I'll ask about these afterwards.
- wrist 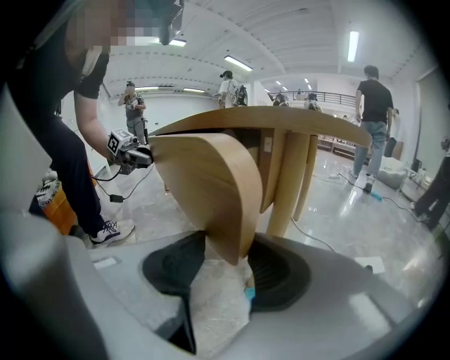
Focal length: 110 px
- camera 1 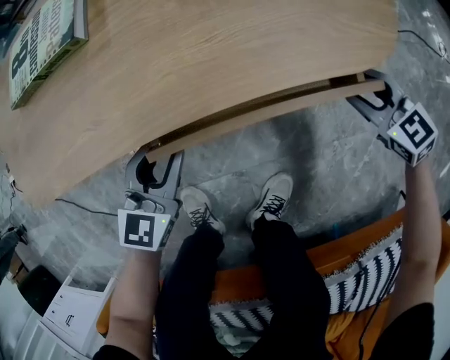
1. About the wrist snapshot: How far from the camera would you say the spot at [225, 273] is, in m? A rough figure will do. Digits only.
0.31
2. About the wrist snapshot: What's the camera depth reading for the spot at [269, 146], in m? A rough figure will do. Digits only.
0.10
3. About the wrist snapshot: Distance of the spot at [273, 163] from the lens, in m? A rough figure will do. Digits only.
0.12
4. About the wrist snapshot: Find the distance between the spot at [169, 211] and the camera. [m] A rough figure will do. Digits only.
0.60
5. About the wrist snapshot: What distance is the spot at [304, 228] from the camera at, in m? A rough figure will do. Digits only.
0.45
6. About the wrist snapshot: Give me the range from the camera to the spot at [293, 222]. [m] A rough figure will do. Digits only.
0.49
